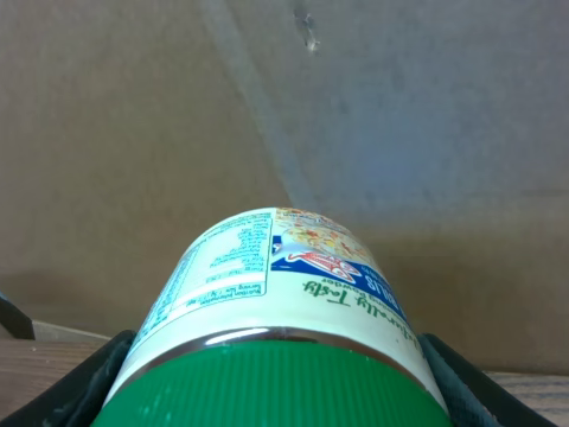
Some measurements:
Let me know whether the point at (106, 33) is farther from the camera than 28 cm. no
